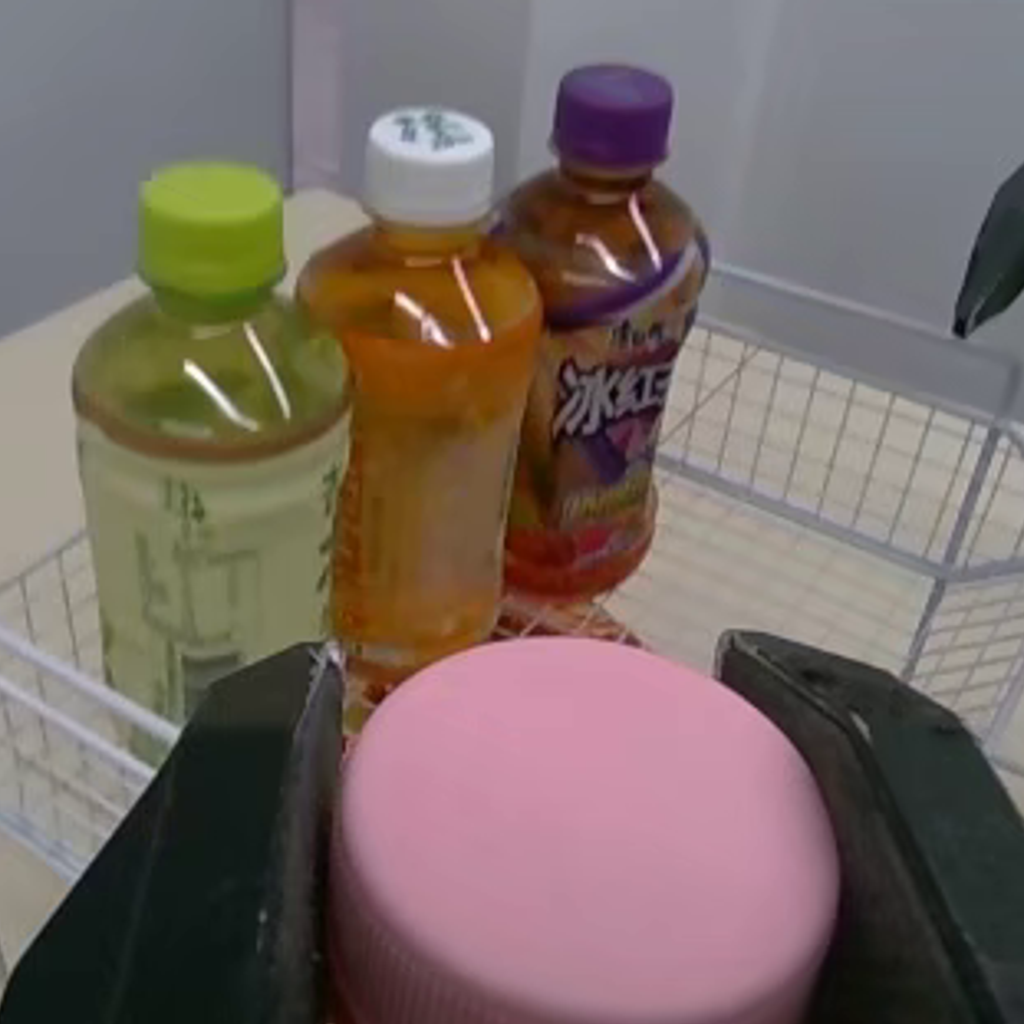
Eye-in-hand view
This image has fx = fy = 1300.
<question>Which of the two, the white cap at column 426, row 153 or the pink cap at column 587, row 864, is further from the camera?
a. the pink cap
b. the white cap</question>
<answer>b</answer>
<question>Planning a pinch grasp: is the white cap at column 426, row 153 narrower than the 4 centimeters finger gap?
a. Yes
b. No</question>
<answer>a</answer>
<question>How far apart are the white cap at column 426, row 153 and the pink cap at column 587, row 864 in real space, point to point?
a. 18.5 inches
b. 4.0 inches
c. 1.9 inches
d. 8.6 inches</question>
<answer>d</answer>
